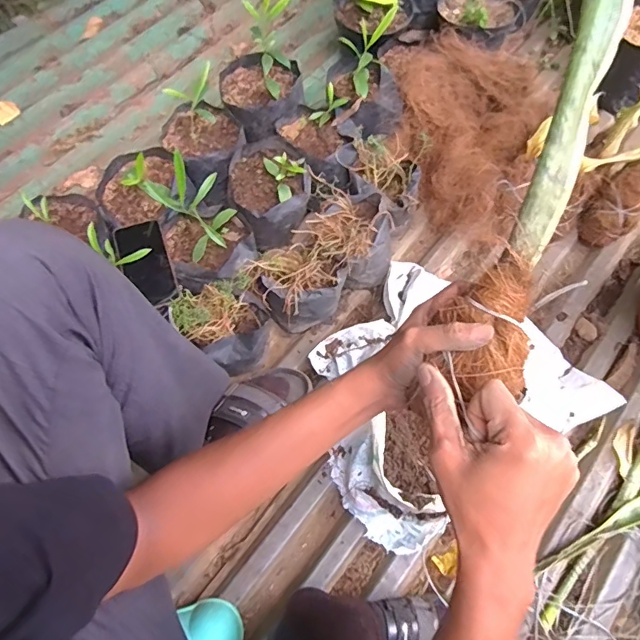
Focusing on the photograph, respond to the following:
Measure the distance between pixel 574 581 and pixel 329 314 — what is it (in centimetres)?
54.7

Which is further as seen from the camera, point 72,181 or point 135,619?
point 72,181

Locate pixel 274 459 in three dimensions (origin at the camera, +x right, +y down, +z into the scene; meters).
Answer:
(-0.041, 0.125, 0.426)

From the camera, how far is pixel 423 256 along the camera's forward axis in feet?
3.032

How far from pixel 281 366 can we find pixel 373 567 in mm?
337

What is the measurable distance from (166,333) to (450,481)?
1.080 ft

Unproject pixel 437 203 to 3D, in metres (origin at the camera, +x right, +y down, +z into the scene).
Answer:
(0.226, -0.223, 0.915)

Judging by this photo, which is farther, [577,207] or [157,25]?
[157,25]

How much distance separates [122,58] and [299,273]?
2.427ft

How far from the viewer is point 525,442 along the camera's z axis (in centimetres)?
29.0

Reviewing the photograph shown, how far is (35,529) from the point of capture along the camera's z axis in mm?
291

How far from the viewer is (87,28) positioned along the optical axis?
3.687 ft

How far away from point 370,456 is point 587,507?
0.335 metres

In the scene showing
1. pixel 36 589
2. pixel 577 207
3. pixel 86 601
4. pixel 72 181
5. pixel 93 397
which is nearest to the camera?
pixel 36 589

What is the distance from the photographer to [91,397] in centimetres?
38.5

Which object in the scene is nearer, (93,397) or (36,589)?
(36,589)

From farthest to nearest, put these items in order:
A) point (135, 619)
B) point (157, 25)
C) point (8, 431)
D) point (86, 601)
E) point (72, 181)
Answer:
1. point (157, 25)
2. point (72, 181)
3. point (135, 619)
4. point (8, 431)
5. point (86, 601)

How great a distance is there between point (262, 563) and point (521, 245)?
0.572 meters

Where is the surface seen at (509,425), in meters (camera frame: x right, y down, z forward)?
(0.119, 0.067, 0.299)

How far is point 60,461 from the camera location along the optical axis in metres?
0.376

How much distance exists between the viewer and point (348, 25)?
102.3cm

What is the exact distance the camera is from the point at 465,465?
309 millimetres

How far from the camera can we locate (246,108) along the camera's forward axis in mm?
867
